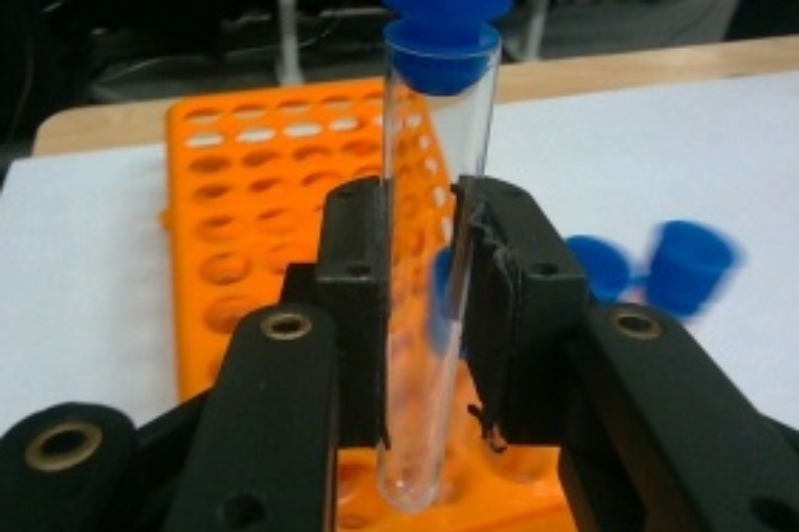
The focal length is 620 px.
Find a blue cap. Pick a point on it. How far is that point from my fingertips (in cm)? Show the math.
Where the fingertips would meet: at (418, 251), depth ≈ 11.4 cm
Blue cap: at (692, 261), depth ≈ 12.3 cm
Forward = object depth − fingertip depth = 12.3 − 11.4 = 0.9 cm
Right of the fingertips ≈ 5.6 cm
Down from the fingertips ≈ 0.3 cm
Total distance = √(forward² + right² + down²) = √(0.9² + 5.6² + 0.3²) = 5.7 cm
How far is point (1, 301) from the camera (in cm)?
26.8
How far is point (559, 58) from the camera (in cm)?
201.3
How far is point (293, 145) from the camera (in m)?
0.286
